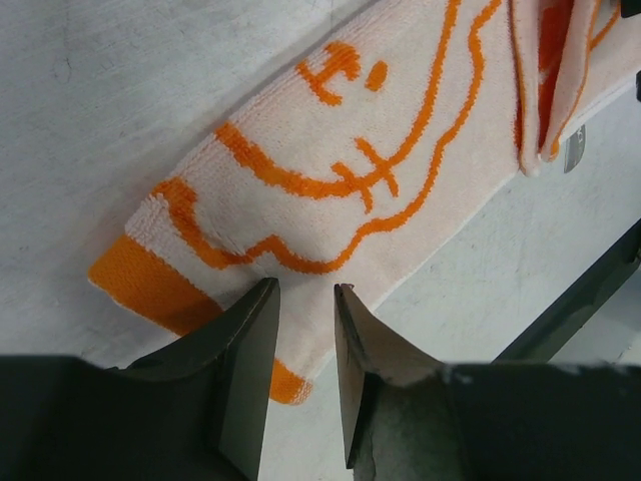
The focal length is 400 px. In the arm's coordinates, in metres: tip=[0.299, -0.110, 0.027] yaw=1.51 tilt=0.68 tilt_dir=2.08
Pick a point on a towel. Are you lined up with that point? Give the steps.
Towel: pixel (348, 170)
Where the gripper would land if it went straight down: (293, 278)
Offset right in the picture ≈ 0.026 m
Offset up in the picture ≈ 0.040 m
Picture right, in the arm's axes = (cos(yaw), sin(yaw)) = (cos(1.51), sin(1.51)) = (0.061, 0.998)
Picture up, in the arm's axes = (-sin(yaw), cos(yaw)) = (-0.998, 0.061)
Move = offset right · picture right + offset up · picture up = 0.026 · (0.061, 0.998) + 0.040 · (-0.998, 0.061) = (-0.038, 0.028) m
New position = tip + move = (0.299, -0.110) + (-0.038, 0.028) = (0.261, -0.082) m
Distance to move = √((-0.038)² + 0.028²) = 0.047 m
Lined up (within 0.02 m)? 0.047 ≥ 0.02, so no
